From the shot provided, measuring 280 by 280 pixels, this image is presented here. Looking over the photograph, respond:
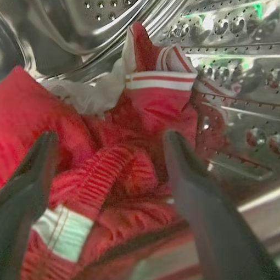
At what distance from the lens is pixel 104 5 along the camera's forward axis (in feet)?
1.043

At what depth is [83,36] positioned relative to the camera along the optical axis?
1.122 ft

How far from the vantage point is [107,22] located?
338 millimetres

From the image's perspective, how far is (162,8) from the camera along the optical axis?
12.50 inches

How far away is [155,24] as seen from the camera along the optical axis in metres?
0.327

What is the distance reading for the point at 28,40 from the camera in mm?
325

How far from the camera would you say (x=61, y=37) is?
33.6 cm

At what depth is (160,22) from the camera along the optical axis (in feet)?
1.058

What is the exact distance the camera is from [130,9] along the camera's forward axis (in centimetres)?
32.7
